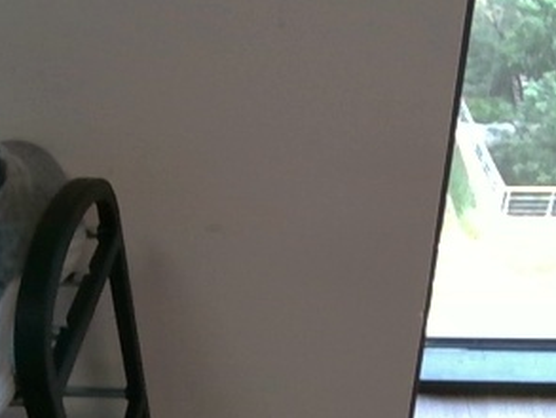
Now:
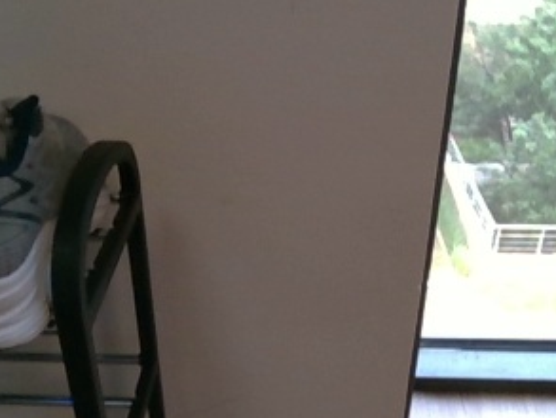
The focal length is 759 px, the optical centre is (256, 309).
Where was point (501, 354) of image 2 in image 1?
[509, 353]
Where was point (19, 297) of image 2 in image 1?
out of view
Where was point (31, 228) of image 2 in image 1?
out of view
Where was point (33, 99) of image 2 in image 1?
out of view
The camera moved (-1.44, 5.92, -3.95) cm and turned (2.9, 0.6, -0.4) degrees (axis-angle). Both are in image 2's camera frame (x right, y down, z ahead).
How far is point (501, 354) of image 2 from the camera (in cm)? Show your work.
In image 1: (509, 353)
Lens distortion: small
Without the rotation = (509, 353) rotated by (-2.9, -0.6, 0.4) degrees = (501, 393)
Parallax in y = 393 - 354 = 39 px
Pixels from centre = 393 - 309 = 84 px
Depth = (focal length × move down - pixels from centre × move ahead) / parallax = (759 × 5.92 - 84 × (-3.95)) / 39 = (4493.28 - (-331.8)) / 39 = 4825.08 / 39 = 123.7 cm
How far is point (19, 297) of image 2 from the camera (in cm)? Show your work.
In image 1: out of view, so can't triangulate
Depth ≈ 42.5 cm
